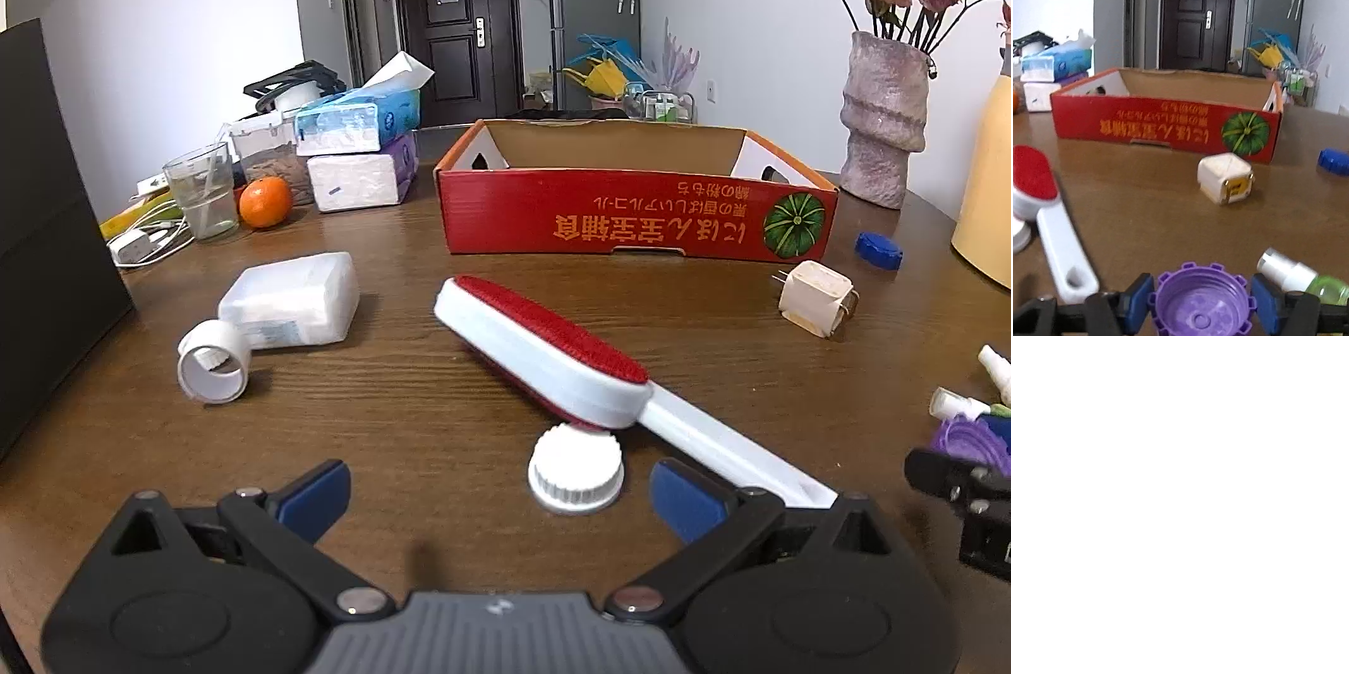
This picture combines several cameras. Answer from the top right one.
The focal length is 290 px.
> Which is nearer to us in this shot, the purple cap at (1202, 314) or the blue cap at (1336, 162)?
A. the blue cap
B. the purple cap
B.
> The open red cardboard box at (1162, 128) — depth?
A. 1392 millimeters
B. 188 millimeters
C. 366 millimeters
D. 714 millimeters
C.
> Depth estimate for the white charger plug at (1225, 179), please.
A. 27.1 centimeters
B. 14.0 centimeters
A.
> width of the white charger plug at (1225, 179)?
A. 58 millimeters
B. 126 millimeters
A.
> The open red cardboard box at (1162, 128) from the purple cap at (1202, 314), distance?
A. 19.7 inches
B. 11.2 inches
B.
